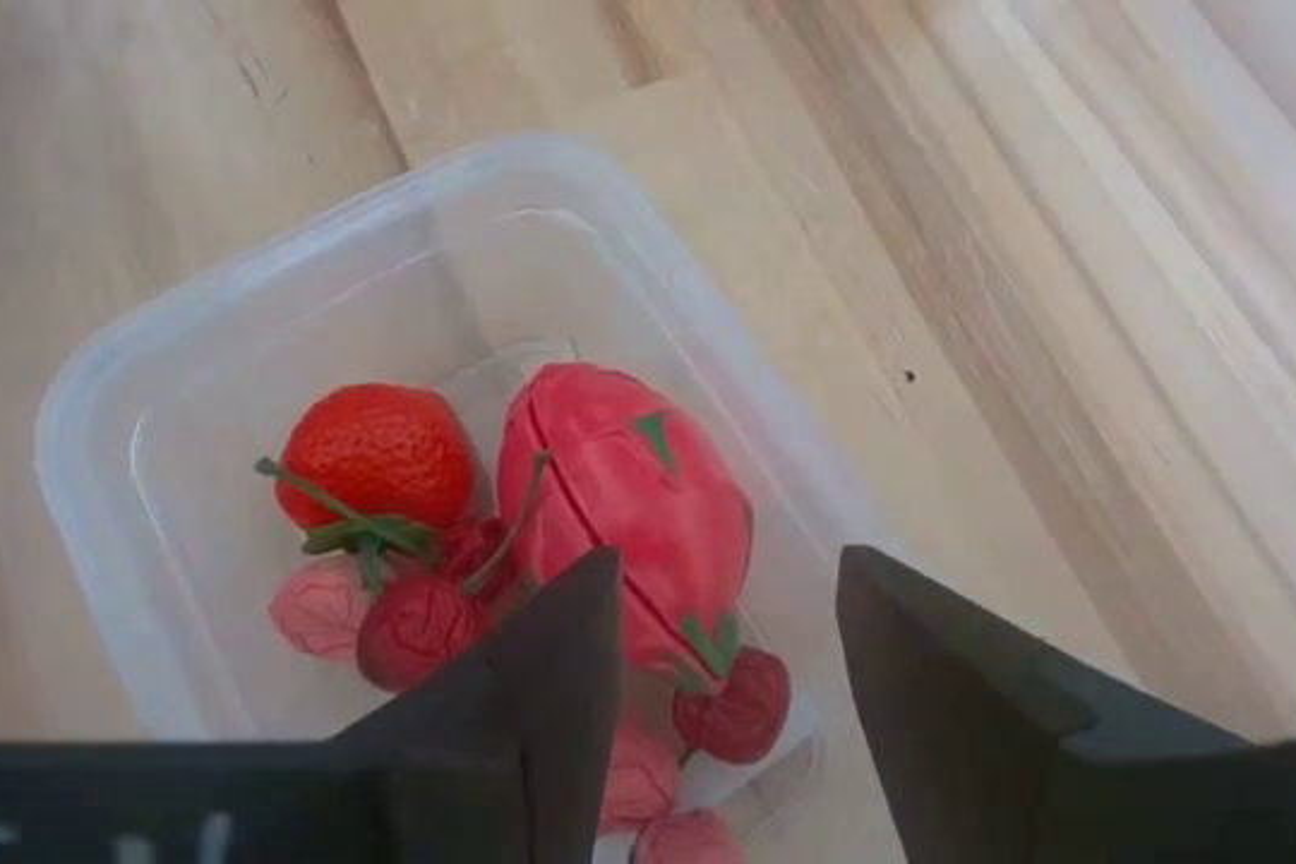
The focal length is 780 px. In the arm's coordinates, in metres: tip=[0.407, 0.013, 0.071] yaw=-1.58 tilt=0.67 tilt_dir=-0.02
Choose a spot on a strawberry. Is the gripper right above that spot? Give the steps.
Strawberry: at (730, 723)
Where the gripper would land: (722, 599)
Offset right in the image ~ 0.002 m
Offset up in the image ~ -0.023 m
Image right, in the arm's axes = (cos(yaw), sin(yaw)) = (cos(-1.58), sin(-1.58)) = (-0.009, -1.000)
Image up, in the arm's axes = (-sin(yaw), cos(yaw)) = (1.000, -0.009)
Move = offset right * image right + offset up * image up = 0.002 * (-0.009, -1.000) + (-0.023) * (1.000, -0.009) = (-0.023, -0.002) m
Target = tip + move = (0.407, 0.013) + (-0.023, -0.002) = (0.384, 0.011) m
Distance to move = sqrt((-0.023)**2 + (-0.002)**2) = 0.023 m
Lined up (within 0.02 m)? 0.023 >= 0.02, so no
